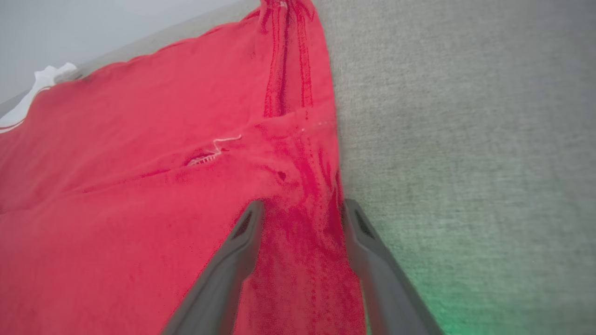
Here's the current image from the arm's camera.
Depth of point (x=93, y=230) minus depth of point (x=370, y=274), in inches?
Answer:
2.4
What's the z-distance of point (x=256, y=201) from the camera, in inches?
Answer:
4.0
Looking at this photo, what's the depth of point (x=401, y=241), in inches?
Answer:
3.8
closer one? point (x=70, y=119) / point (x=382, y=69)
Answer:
point (x=382, y=69)
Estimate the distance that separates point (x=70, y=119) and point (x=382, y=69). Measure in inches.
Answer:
10.4
